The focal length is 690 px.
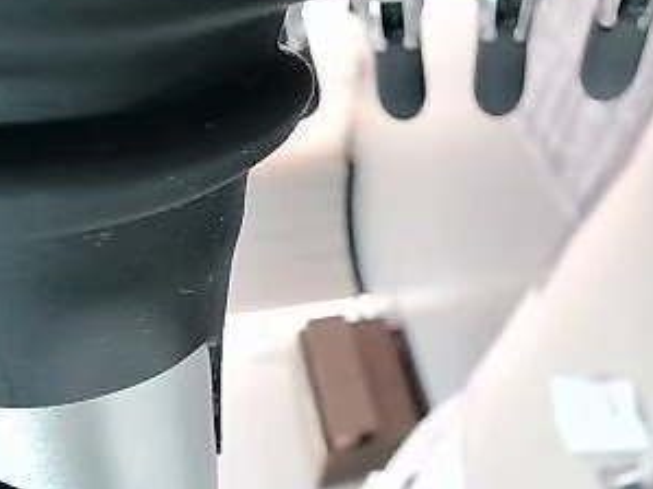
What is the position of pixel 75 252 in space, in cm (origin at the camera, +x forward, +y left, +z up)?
(6.2, 2.1, -0.1)

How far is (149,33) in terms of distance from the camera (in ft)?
0.19

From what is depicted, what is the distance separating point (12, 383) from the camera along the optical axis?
70 mm

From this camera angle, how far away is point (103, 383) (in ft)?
0.24

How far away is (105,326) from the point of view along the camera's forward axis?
0.226 ft

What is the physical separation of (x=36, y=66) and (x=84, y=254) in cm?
1.6

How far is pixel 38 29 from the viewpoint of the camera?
5.2 cm

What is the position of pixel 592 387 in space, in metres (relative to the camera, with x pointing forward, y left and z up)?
(0.508, -0.205, -0.109)

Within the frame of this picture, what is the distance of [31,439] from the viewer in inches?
2.92

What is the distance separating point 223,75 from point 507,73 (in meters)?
0.11

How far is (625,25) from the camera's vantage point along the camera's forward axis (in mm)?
154

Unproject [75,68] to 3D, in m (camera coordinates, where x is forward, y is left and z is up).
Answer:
(0.056, 0.019, 0.013)

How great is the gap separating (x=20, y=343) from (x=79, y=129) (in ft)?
0.07

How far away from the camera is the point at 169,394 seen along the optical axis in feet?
0.26

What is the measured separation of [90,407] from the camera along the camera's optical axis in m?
0.07
